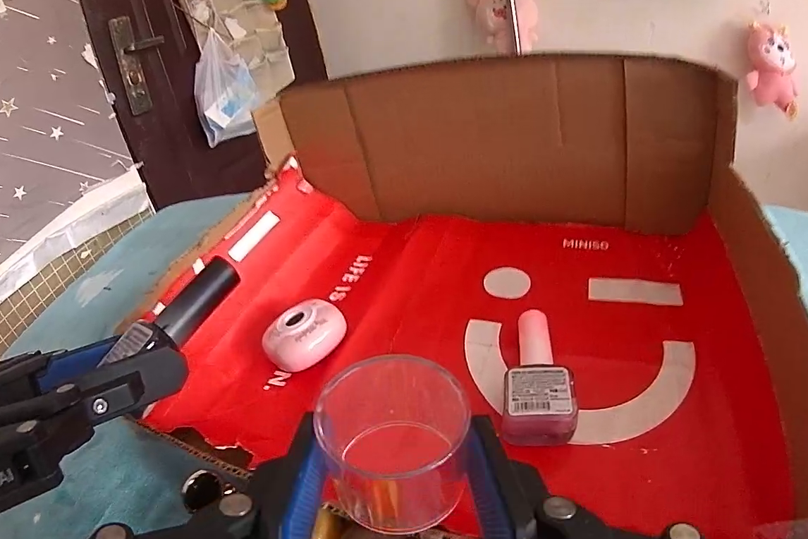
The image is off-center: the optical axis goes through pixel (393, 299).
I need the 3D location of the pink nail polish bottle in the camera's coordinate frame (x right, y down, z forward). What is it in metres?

(0.064, 0.034, 0.188)

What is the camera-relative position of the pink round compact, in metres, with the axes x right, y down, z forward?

(-0.053, 0.015, 0.248)

